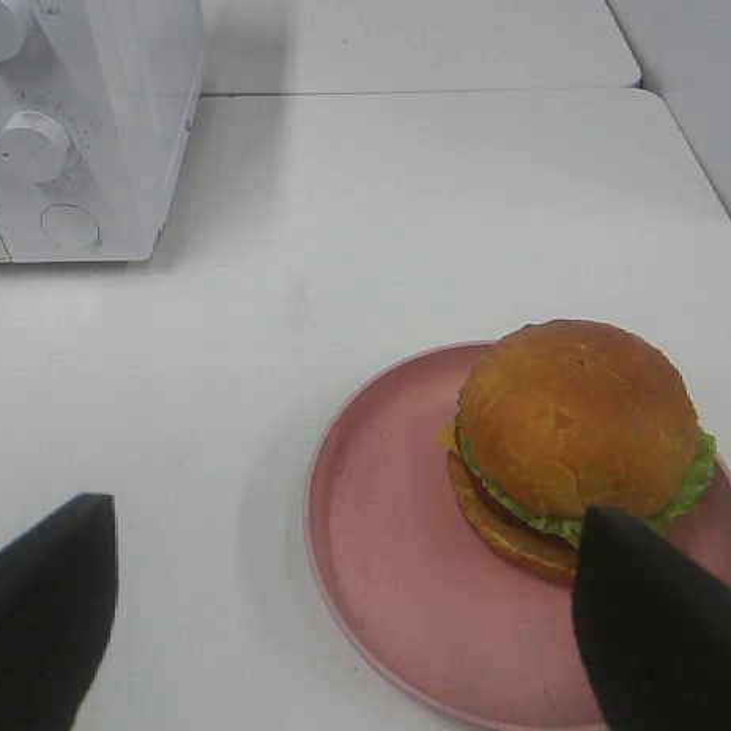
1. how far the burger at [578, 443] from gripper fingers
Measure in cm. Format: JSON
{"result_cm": 22.0}
